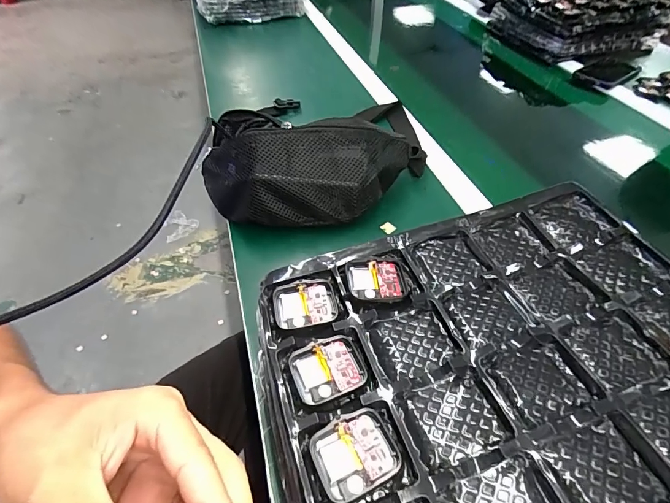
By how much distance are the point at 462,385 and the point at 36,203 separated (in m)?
1.886

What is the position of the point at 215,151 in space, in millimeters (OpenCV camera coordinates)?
(-153, -127, 469)

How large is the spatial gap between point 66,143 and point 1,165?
281 mm

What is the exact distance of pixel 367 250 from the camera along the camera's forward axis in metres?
0.281

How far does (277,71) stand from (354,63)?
197 mm

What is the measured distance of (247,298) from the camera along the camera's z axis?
16.26 inches

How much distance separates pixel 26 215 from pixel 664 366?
1.983 metres

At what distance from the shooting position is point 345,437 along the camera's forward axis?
8.04 inches

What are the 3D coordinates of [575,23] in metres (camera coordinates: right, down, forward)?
(0.497, -0.473, 0.760)

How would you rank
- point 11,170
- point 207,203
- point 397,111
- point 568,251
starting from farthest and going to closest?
point 11,170 → point 207,203 → point 397,111 → point 568,251

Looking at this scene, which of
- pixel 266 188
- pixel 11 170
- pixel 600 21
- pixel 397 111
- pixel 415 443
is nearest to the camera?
pixel 415 443

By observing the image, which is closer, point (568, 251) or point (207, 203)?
point (568, 251)

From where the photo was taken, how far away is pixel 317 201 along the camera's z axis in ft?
1.422

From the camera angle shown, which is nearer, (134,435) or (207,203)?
(134,435)

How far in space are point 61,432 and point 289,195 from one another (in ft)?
0.994

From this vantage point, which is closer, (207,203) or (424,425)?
(424,425)

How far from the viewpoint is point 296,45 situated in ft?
2.910

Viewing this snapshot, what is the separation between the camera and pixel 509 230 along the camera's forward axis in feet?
1.005

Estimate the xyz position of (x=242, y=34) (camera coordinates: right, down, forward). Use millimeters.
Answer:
(-235, -553, 934)

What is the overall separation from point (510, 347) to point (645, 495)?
0.089 metres

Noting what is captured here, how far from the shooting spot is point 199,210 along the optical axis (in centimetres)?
144.7

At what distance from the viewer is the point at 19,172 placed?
1.663 metres

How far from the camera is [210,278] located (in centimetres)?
129.5
